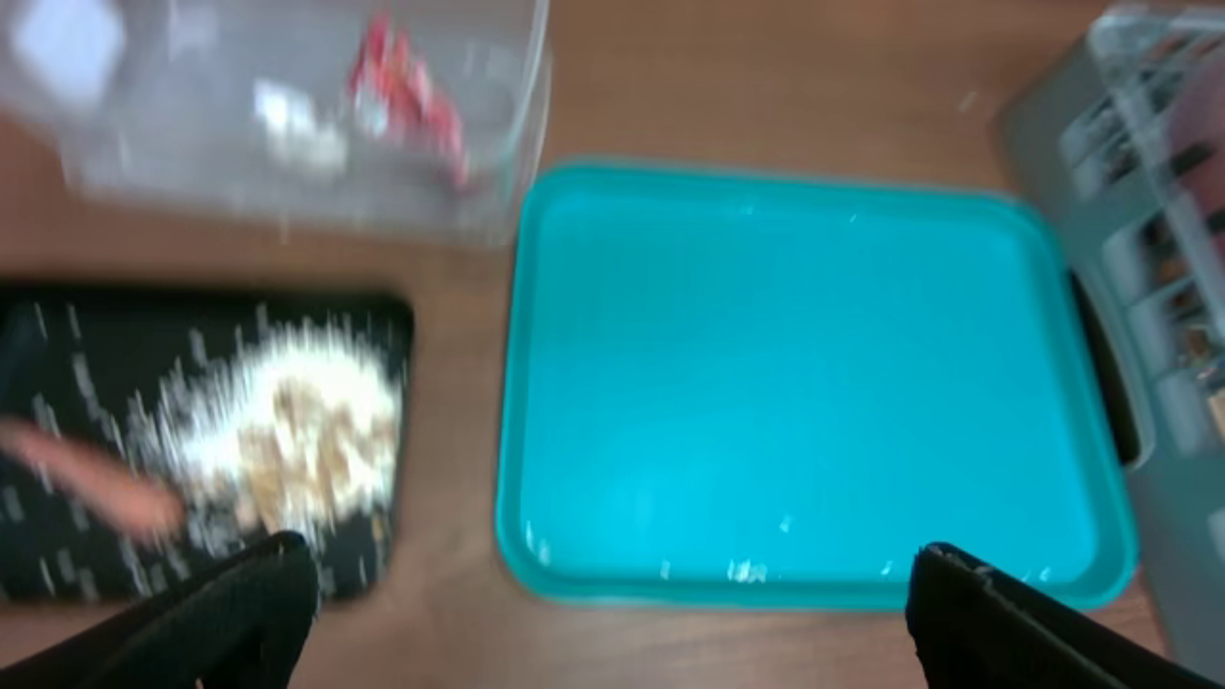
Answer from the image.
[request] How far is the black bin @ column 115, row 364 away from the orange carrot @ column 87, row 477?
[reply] 70 mm
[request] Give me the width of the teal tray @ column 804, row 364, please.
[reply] 418 mm
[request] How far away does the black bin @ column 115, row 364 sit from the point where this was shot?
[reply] 385 mm
